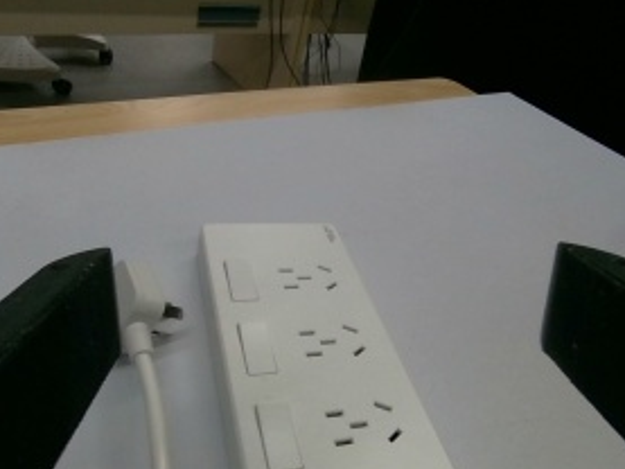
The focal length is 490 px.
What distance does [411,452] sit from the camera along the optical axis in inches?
7.97

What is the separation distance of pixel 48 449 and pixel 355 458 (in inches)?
5.77

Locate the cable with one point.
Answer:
(154,443)

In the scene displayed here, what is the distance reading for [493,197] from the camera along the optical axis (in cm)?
44.0

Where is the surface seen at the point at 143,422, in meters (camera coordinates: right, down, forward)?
(-0.075, 0.083, 0.210)

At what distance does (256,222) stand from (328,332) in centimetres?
12.1

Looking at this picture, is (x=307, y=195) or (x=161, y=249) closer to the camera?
(x=161, y=249)

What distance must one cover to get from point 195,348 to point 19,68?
169.8 cm

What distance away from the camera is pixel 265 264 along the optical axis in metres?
0.271

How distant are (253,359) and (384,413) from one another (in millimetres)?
62

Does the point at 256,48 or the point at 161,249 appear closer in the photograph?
the point at 161,249

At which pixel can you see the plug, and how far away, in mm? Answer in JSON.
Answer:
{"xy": [145, 307], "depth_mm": 217}

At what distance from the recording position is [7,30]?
124.2 centimetres

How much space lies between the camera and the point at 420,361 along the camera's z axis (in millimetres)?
274

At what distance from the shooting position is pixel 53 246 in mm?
277

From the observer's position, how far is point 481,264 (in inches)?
14.11

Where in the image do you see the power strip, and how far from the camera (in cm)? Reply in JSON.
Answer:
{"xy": [314, 364], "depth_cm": 22.6}

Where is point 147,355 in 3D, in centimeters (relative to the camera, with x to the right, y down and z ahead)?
(-7.1, 5.2, 20.6)

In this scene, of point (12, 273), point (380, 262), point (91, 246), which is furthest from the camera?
point (380, 262)

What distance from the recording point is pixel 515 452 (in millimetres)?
243
